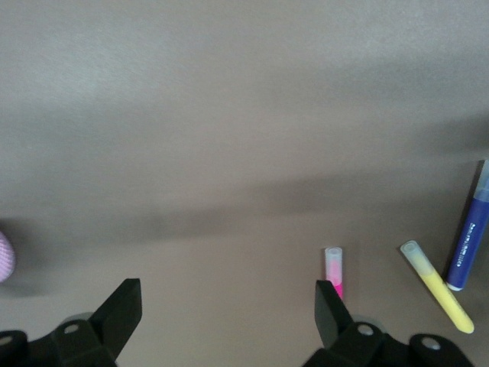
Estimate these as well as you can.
the pink marker at (333, 254) horizontal side vs hand = right
end effector to the blue marker at (477, 215) axial = 10.0cm
end effector advance needed to reach the pink marker at (333, 254) = 12.1cm
alignment offset from the gripper's centerline to the blue marker at (477, 215) = right: 21.6cm; up: 2.8cm
